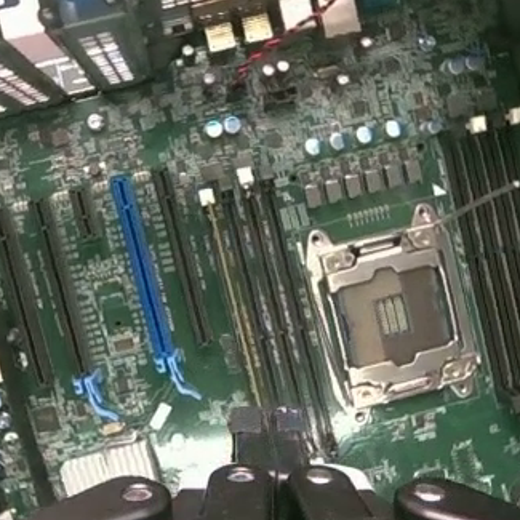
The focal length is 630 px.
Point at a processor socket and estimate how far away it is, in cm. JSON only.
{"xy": [386, 290], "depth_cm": 31.7}
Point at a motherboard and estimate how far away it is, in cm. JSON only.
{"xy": [308, 231], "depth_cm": 31.7}
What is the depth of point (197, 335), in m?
0.30
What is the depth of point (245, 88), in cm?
30.9
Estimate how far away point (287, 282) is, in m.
0.31
